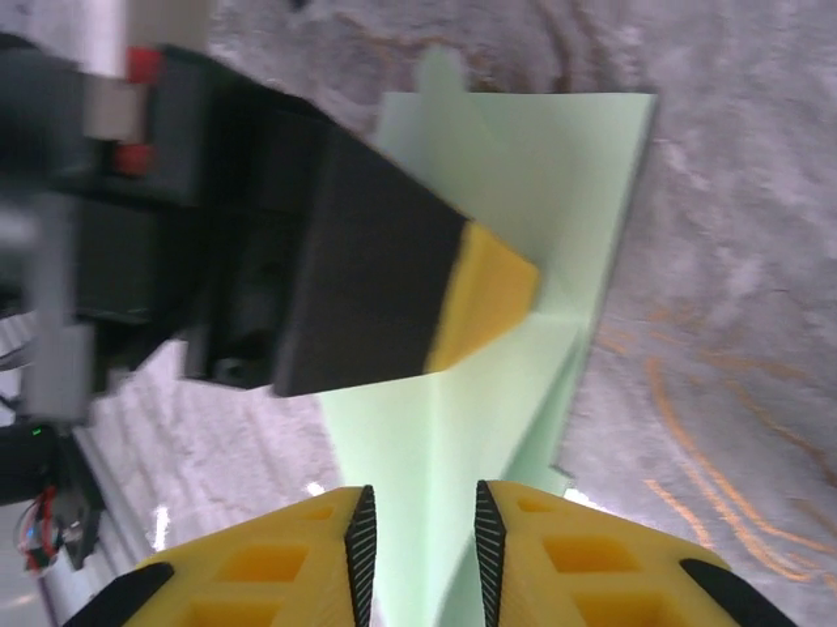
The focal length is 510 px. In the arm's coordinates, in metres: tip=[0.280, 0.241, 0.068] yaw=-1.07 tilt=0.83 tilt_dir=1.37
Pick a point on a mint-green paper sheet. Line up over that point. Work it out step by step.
Mint-green paper sheet: pixel (539, 166)
Where the gripper would land: (562, 451)
Gap right in the picture ≈ -0.003 m
Gap up in the picture ≈ 0.078 m
Picture right, in the arm's axes = (cos(yaw), sin(yaw)) = (cos(-1.07), sin(-1.07)) = (0.480, -0.877)
Picture up, in the arm's axes = (-sin(yaw), cos(yaw)) = (0.877, 0.480)
Move = gap right * picture right + gap up * picture up = -0.003 * (0.480, -0.877) + 0.078 * (0.877, 0.480) = (0.067, 0.040) m
Goal = tip + move = (0.280, 0.241) + (0.067, 0.040) = (0.347, 0.281) m
Distance to move = sqrt(0.067^2 + 0.040^2) = 0.078 m
Lined up before the move (within 0.02 m)? 0.078 >= 0.02, so no
